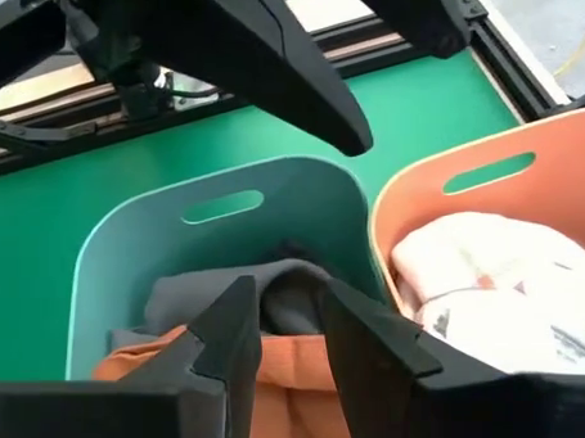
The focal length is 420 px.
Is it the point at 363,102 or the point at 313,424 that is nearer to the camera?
the point at 313,424

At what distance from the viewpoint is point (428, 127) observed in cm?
42.1

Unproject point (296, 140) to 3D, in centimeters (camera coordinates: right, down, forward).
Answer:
(0.3, -8.1, 43.8)

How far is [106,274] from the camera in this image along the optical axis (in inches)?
10.20

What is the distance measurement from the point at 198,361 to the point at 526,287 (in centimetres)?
22.9

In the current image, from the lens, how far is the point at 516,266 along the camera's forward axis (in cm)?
24.6

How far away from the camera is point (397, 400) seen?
0.065 metres

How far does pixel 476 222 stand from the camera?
27.5 cm

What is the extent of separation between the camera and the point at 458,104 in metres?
0.430

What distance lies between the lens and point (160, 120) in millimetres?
466

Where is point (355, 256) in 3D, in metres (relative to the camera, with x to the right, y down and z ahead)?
(0.042, 0.026, 0.294)

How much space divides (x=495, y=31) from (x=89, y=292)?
1.509ft

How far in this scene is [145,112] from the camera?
1.507 feet

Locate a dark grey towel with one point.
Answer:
[208,298]

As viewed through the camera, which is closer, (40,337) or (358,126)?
(358,126)

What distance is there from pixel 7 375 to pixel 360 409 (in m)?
0.384

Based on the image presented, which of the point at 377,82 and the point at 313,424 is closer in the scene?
the point at 313,424

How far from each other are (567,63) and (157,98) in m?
1.697
